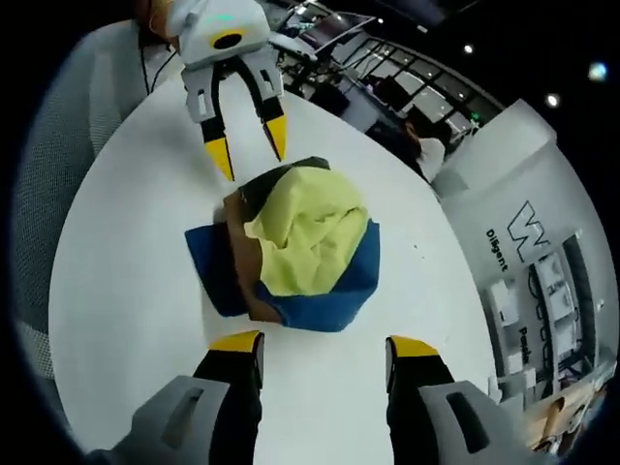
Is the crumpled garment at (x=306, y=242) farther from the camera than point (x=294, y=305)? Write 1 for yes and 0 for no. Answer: 1
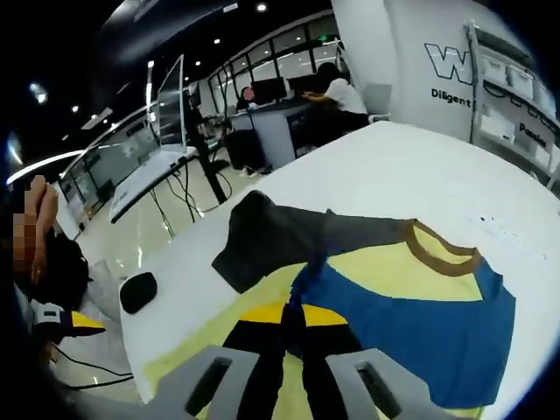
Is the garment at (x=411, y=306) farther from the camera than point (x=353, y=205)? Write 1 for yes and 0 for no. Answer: 0
